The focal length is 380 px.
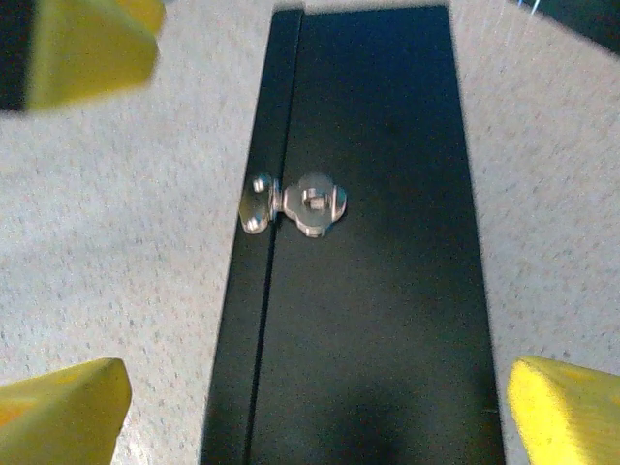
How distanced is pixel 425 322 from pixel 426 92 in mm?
94

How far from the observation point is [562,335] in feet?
0.88

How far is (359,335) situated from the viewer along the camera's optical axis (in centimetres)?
11.8

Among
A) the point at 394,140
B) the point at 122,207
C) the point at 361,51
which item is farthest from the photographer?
the point at 122,207

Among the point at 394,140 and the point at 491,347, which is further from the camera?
the point at 394,140

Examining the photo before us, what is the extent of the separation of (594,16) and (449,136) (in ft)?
1.15

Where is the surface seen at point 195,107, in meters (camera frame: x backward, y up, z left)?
(-0.419, 0.143, 0.129)

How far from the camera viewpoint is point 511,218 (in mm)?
310

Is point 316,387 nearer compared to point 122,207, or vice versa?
point 316,387

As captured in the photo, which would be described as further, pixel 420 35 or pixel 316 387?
pixel 420 35

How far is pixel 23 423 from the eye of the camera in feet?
0.21

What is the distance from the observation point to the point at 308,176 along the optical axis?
142mm

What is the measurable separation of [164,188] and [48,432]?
1.102 feet

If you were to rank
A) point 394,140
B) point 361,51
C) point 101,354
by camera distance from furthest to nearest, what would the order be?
point 101,354 → point 361,51 → point 394,140

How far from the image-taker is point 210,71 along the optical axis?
0.44 meters

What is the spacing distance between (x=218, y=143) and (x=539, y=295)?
320 mm

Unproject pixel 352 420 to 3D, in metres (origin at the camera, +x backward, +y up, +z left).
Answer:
(-0.109, -0.053, -0.012)

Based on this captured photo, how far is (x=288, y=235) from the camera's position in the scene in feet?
0.44

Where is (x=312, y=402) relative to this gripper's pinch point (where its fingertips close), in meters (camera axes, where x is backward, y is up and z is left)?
(-0.019, -0.015, 0.001)

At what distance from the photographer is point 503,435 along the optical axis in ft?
0.33

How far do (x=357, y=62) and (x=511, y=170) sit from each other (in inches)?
8.81

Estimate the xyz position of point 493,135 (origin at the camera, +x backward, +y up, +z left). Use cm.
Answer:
(-34.5, 9.3, -16.7)

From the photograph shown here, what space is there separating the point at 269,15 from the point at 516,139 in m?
0.33

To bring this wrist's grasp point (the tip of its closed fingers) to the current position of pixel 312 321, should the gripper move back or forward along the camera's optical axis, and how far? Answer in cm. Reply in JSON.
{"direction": "forward", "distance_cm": 2.9}

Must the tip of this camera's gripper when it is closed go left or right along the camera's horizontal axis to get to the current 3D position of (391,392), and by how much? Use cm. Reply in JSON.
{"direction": "right", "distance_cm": 2.2}

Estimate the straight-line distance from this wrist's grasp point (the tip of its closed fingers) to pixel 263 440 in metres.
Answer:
0.03

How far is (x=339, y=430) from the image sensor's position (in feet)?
0.35
